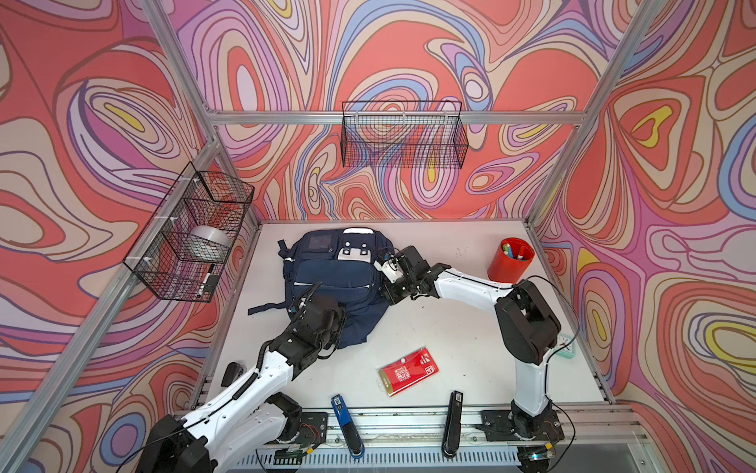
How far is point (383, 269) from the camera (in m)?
0.861
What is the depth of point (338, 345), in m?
0.875
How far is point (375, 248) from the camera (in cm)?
102.8
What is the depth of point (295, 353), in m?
0.568
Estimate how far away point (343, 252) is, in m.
0.989
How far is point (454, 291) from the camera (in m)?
0.652
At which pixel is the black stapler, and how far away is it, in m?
(455, 406), 0.750 m
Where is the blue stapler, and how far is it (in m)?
(337, 403), 0.752 m
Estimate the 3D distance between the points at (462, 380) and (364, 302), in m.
0.362
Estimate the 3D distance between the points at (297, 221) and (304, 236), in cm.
21.6
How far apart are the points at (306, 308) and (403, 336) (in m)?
0.409
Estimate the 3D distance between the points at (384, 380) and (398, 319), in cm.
19.7
